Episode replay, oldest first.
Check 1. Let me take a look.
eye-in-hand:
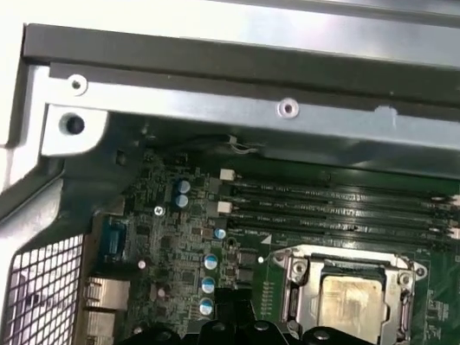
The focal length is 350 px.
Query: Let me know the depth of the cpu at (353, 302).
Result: About 8.7 in
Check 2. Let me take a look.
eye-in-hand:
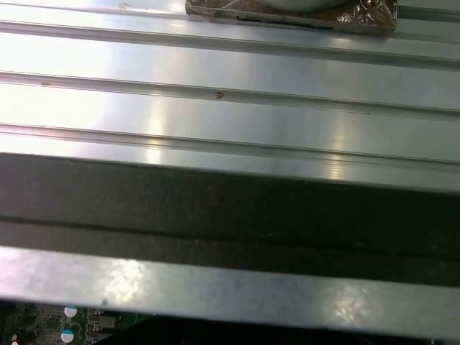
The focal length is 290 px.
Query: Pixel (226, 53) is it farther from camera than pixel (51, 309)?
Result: Yes
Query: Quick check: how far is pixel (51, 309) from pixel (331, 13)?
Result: About 11.1 in
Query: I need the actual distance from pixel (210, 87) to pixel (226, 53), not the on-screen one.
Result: About 1.1 in
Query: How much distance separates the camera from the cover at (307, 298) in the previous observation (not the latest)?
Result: About 8.7 in
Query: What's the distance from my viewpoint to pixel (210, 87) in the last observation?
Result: About 8.5 in
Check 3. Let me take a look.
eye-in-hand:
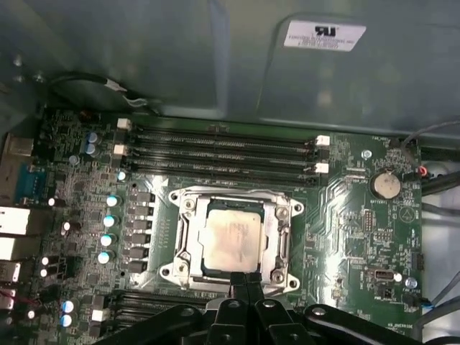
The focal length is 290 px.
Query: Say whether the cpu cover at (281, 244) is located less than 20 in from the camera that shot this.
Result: Yes
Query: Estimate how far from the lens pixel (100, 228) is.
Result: About 8.4 in
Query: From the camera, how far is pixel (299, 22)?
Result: About 4.4 in
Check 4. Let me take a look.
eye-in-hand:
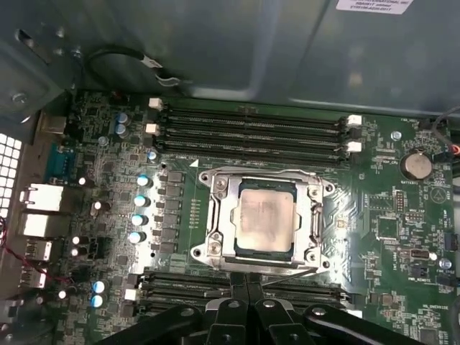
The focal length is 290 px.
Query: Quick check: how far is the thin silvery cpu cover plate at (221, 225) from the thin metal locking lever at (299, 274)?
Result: About 2.6 in
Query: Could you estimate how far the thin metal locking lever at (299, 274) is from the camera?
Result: About 8.0 in
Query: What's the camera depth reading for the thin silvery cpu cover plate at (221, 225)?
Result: About 8.1 in
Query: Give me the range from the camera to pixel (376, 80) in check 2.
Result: About 8.5 in
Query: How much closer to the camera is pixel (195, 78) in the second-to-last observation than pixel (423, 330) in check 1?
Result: 2.4 in
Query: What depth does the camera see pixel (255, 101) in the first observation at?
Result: About 3.2 in
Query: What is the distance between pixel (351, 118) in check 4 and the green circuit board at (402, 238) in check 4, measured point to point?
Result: About 3.8 in
